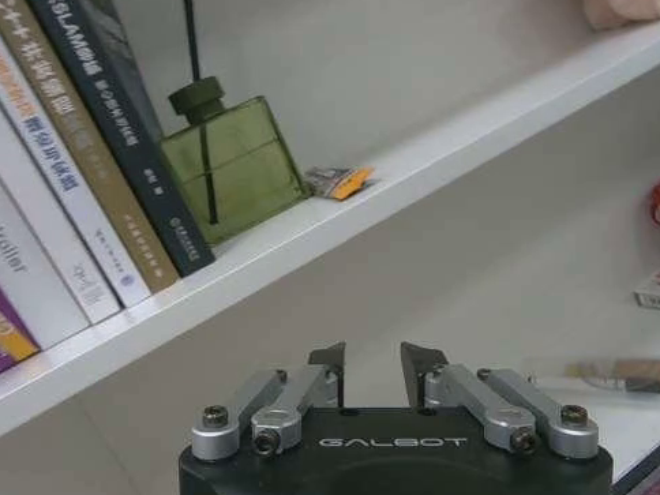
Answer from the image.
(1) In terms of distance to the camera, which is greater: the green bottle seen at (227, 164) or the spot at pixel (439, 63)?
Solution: The spot at pixel (439, 63), it's more distant.
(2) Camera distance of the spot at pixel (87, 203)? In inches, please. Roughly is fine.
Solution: About 13 in.
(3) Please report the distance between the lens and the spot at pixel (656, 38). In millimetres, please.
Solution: 414 mm.
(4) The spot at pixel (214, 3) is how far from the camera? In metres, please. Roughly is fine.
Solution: 0.52 m from the camera.
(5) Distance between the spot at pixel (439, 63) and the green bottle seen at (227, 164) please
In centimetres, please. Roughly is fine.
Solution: 32 cm
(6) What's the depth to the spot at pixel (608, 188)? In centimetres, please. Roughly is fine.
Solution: Around 71 cm.
